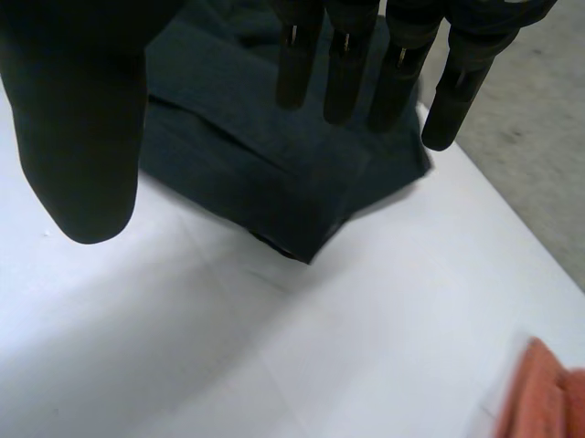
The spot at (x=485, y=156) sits 23.9in from the camera.
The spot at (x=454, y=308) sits 13.6in from the camera.
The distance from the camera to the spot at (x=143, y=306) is 7.9in.
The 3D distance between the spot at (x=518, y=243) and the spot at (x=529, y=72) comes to 10.1in.
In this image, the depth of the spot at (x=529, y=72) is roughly 21.1in.
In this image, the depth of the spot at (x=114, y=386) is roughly 6.8in.
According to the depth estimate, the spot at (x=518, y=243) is 20.7in from the camera.
